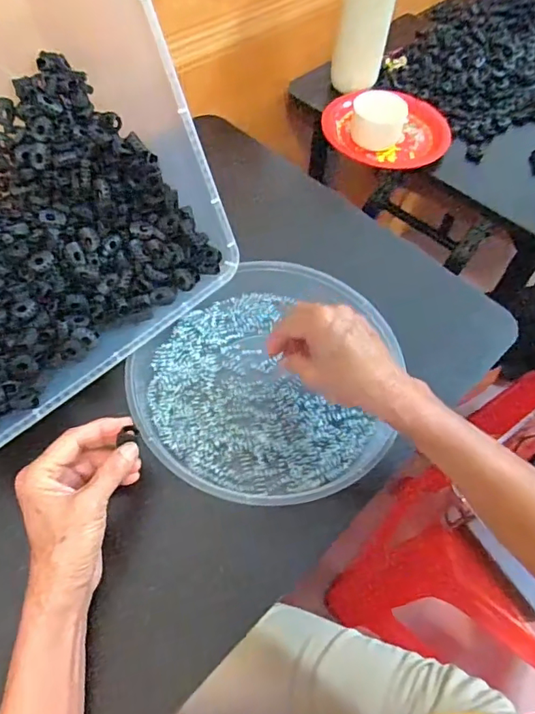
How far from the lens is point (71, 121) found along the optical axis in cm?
43.9

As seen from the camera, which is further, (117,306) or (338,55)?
(338,55)

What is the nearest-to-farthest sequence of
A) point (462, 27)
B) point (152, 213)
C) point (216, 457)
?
1. point (216, 457)
2. point (152, 213)
3. point (462, 27)

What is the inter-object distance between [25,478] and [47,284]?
0.173 metres

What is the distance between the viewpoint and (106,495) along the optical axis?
0.342m

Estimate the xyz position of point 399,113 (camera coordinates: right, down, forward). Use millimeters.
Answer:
(170, -313, 639)

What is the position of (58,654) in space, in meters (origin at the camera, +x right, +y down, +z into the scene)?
(-0.126, 0.180, 0.304)

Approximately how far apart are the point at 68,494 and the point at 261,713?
288 millimetres

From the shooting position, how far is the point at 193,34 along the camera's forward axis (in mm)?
635

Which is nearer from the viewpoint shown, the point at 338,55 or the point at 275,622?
the point at 275,622

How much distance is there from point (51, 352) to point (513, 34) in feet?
2.877

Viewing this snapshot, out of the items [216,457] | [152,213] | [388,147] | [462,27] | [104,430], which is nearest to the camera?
[104,430]

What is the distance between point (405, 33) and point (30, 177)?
0.719 metres

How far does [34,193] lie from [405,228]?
0.577 metres

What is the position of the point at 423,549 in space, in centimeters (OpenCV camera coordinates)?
(28.1, 34.6, 90.0)

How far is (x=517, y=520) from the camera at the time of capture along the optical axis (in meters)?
0.338

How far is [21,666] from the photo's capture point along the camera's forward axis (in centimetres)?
29.2

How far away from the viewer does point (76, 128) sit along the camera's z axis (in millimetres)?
438

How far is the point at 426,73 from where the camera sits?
0.725 meters

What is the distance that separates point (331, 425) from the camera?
17.12 inches

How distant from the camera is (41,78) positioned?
43.5cm

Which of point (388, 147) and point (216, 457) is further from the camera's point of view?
point (388, 147)

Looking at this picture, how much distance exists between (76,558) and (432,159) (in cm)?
61.9
